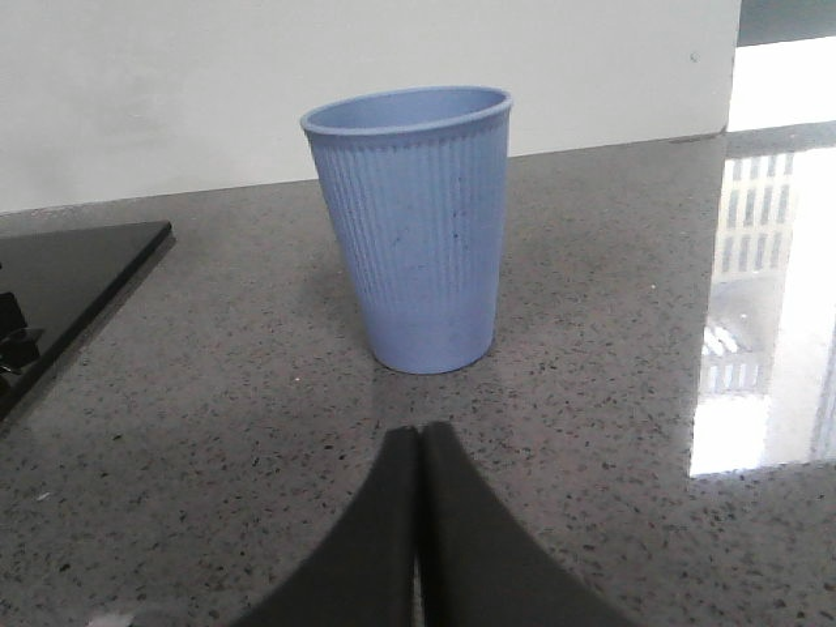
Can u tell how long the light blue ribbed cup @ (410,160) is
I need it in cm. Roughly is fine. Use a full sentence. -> The span of the light blue ribbed cup @ (410,160) along its longest direction is 12 cm.
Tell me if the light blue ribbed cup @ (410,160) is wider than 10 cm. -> no
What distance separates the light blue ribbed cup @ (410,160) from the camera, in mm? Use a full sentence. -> The light blue ribbed cup @ (410,160) is at a depth of 220 mm.
